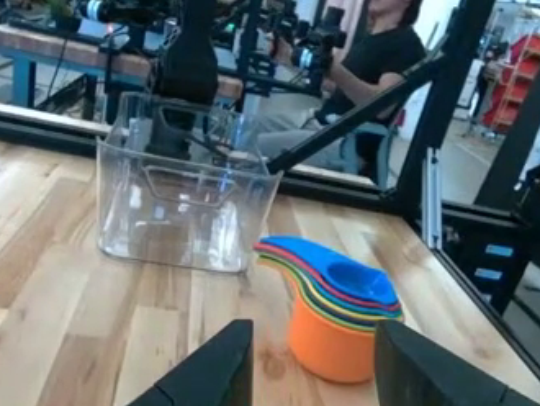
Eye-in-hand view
(1) End effector frame, image vertical: up or down toward the orange cup?
Solution: down
(2) so is the orange cup left of the tool tip or what
Write 1 for yes and 0 for no.
Solution: 0
